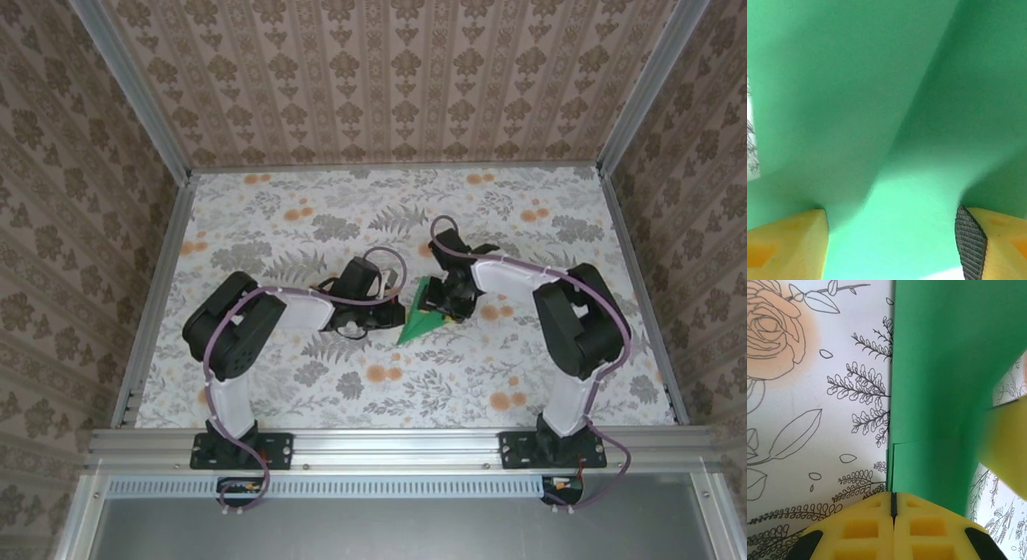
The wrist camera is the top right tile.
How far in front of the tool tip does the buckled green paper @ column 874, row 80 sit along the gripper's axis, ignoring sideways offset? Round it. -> ~1 cm.
